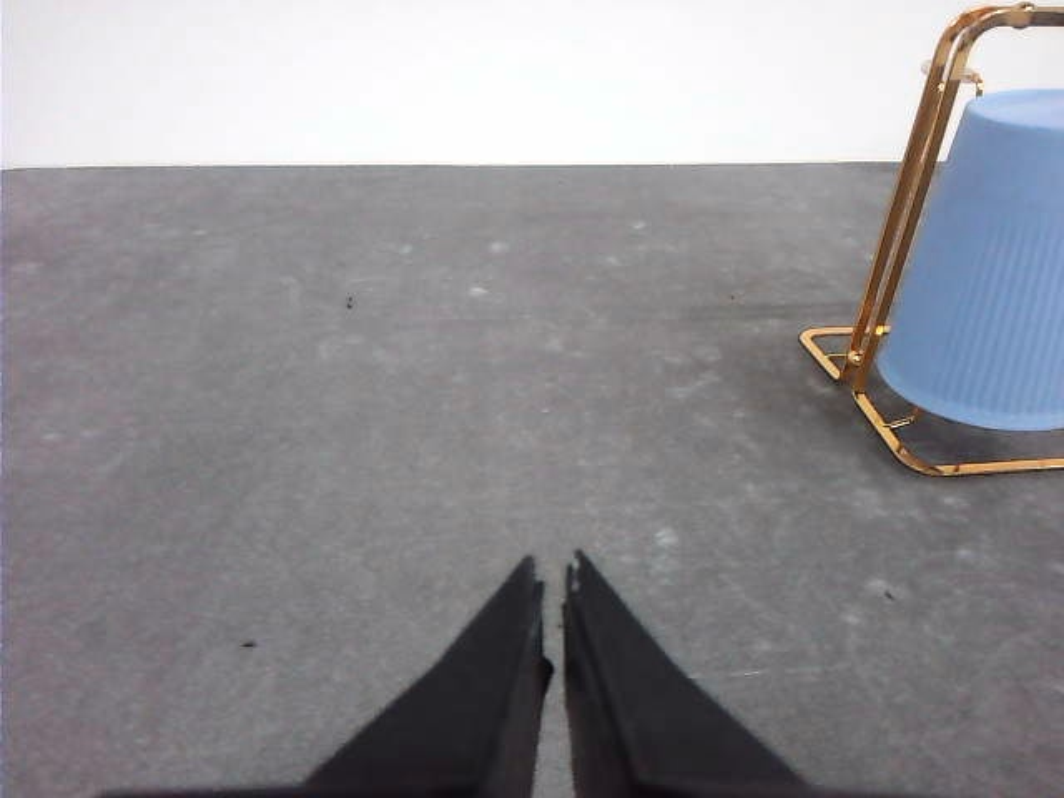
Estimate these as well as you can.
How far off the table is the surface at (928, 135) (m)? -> Approximately 0.128 metres.
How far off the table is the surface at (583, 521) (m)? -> Approximately 0.000 metres.
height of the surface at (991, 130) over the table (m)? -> Approximately 0.142 metres.
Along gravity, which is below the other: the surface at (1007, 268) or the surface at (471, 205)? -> The surface at (471, 205).
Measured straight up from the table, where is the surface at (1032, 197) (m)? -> Approximately 0.125 metres.
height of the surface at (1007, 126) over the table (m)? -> Approximately 0.145 metres.
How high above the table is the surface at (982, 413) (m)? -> Approximately 0.045 metres.
